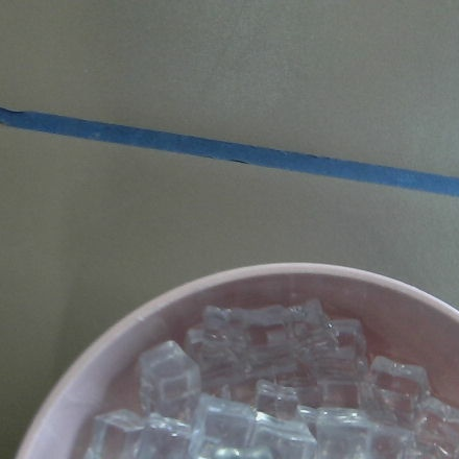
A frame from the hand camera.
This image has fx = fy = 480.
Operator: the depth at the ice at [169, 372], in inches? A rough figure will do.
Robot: 8 inches
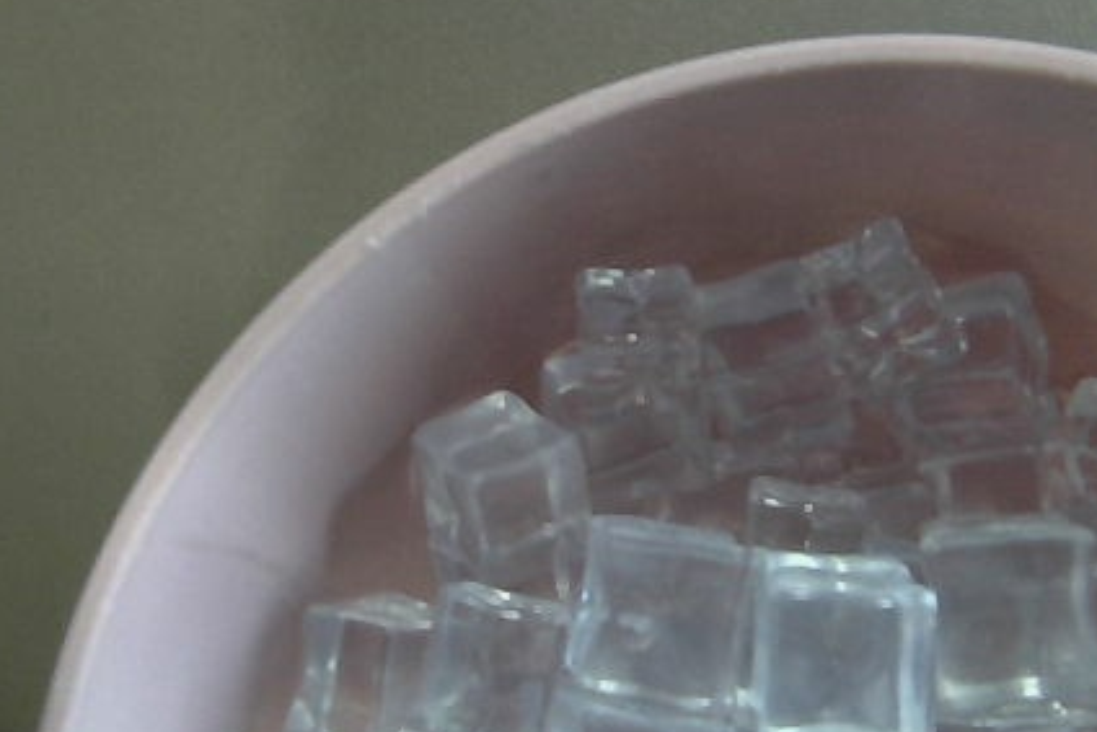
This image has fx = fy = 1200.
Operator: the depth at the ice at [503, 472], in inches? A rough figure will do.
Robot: 7 inches
